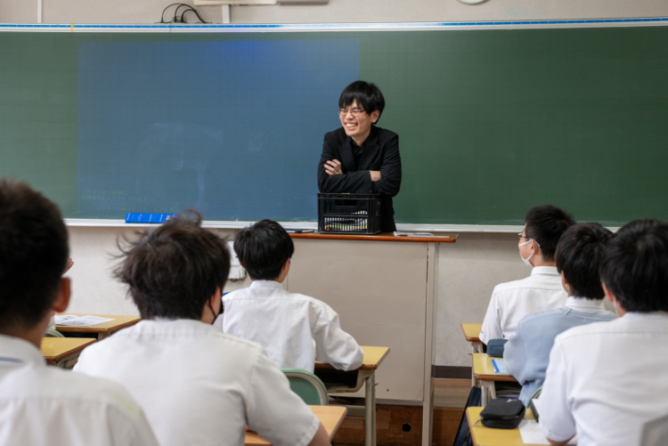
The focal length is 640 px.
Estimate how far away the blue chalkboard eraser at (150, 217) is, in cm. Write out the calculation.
Edge pixels: (126, 215), (175, 215)
True size ≈ 34.3 cm
Apparent size = 175 - 126 = 49 px
Distance = focal length · true size / apparent size = 640 · 34.3 / 49 = 448.0 cm
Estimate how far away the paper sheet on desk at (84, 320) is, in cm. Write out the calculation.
Edge pixels: (54, 318), (113, 319)
True size ≈ 30.2 cm
Apparent size = √((113 - 54)² + (319 - 318)²) = 59 px
Distance = focal length · true size / apparent size = 640 · 30.2 / 59 = 327.6 cm
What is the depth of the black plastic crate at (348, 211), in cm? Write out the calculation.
Edge pixels: (317, 213), (380, 214)
True size ≈ 33.0 cm
Apparent size = √((380 - 317)² + (214 - 213)²) = 63 px
Distance = focal length · true size / apparent size = 640 · 33.0 / 63 = 335.2 cm
